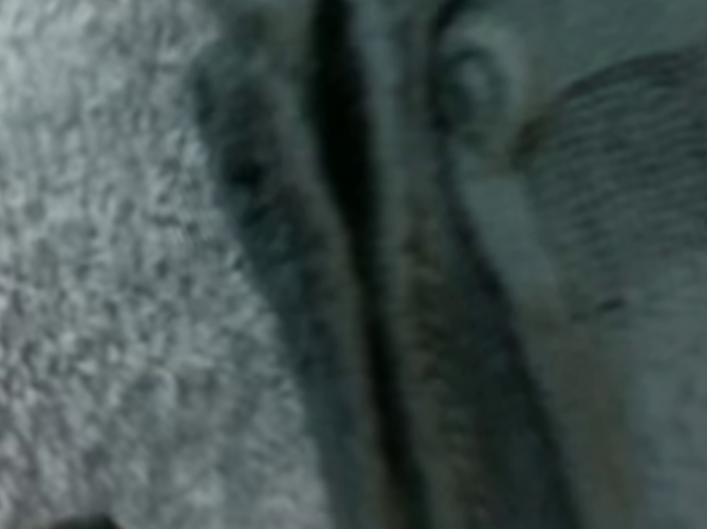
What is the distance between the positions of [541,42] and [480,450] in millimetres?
37

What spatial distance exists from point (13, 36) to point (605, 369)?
61 mm

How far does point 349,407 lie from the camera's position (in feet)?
0.432

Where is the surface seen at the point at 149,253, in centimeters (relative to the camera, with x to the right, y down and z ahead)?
(-1.9, -0.1, 11.9)

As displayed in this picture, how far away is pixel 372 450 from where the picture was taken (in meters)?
0.124

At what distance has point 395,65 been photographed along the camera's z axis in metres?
0.103

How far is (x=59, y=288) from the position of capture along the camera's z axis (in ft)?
0.379

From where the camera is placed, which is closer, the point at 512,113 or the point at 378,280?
the point at 512,113

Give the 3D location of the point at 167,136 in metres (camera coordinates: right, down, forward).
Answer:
(-0.017, -0.012, 0.119)

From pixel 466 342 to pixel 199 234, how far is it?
0.028 metres

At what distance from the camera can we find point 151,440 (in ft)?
0.400

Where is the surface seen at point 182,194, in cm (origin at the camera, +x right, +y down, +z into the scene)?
(-1.6, -0.7, 12.0)

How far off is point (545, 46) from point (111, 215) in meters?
0.042

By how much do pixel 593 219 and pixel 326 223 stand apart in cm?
2.7

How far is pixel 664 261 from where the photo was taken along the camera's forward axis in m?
0.123

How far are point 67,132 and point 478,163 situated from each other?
0.036 metres

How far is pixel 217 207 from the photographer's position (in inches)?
4.82

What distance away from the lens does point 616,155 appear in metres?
0.119

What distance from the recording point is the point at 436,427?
112mm
